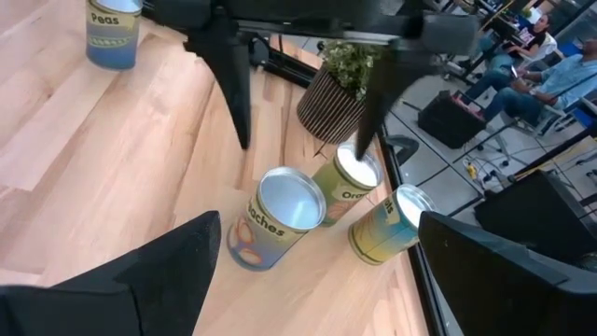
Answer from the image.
Prompt: How should I move, left or right, to get my gripper in line with the cans at (281, 215)? Return JSON.
Response: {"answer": "left"}

Prompt: Along the gripper's pointing direction, how far is the fingertip plane from the cans at (281, 215)? Report lengths in mm. No need to be exact. Return JSON.
Response: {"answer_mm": 137}

